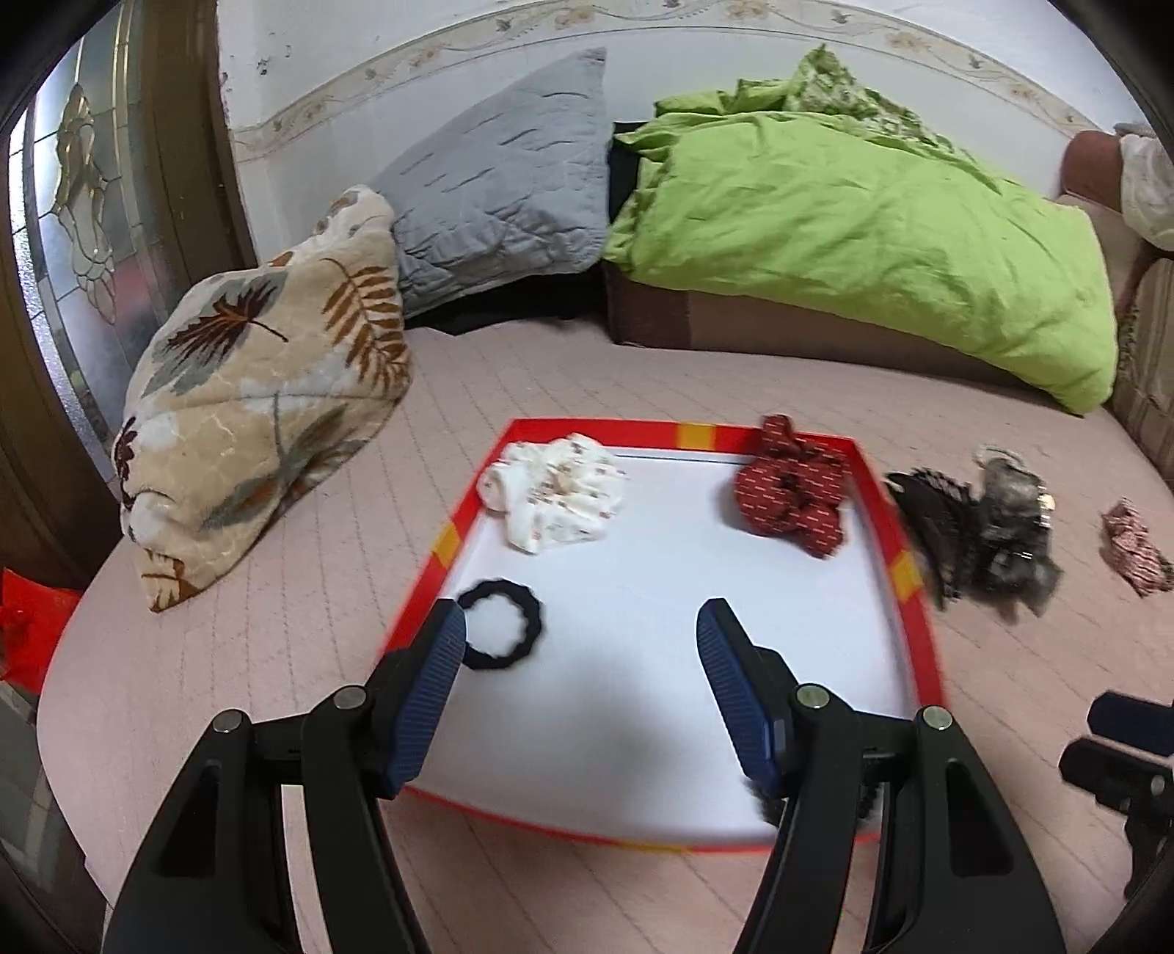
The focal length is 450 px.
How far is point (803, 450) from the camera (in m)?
0.272
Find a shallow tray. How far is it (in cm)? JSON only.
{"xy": [892, 529], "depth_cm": 22.3}
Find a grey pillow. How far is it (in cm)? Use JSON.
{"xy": [507, 177], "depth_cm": 42.5}
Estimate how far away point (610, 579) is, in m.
0.247
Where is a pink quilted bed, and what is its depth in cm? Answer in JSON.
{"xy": [309, 610], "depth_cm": 25.0}
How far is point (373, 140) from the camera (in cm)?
64.6
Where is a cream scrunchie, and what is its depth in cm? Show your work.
Pixel: (558, 500)
Opposite edges: (486, 508), (624, 474)
Span in the image = sqrt((624 - 486)^2 + (508 - 474)^2) = 142 px
Real span: about 8.9 cm
Distance from the camera = focal length * real span / span in the image = 450 * 8.9 / 142 = 28.2 cm
